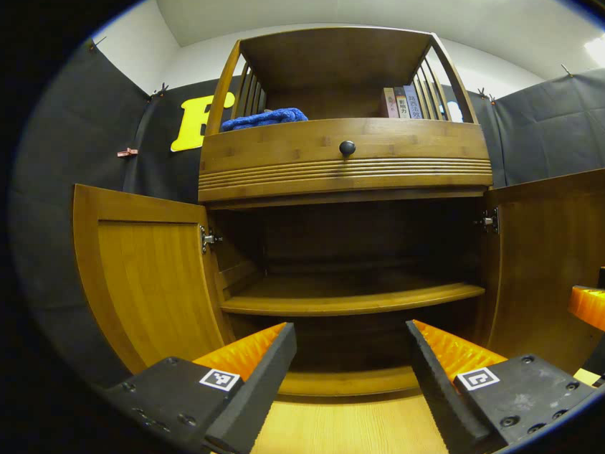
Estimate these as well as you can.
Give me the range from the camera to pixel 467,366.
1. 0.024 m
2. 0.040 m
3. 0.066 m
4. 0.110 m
3. 0.066 m
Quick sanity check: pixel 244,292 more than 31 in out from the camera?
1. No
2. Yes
1. No
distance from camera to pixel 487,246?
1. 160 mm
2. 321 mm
2. 321 mm
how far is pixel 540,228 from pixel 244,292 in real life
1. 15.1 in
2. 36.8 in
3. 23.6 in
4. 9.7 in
3. 23.6 in
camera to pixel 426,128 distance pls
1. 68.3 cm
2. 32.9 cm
2. 32.9 cm
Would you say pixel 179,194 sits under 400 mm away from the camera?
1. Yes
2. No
2. No
